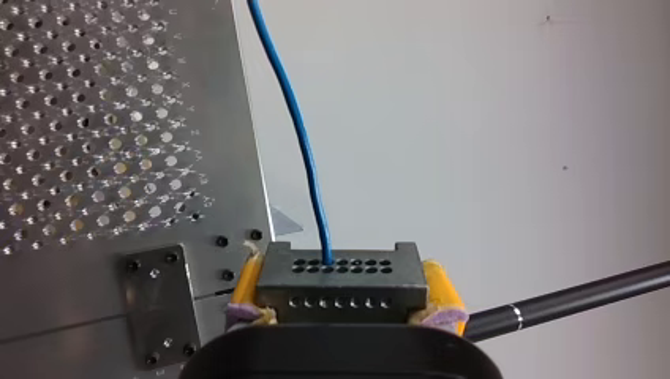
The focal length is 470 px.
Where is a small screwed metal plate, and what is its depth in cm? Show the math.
Pixel: (158, 303)
Edge pixels: (126, 314), (192, 301)
Size in the image = √((192 - 126)² + (314 - 301)²) = 67 px
Physical size ≈ 5.3 cm
Distance = focal length · physical size / size in the image = 470 · 5.3 / 67 = 37.2 cm
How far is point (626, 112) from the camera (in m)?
1.339
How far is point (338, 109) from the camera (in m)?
1.091
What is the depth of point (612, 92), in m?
1.323
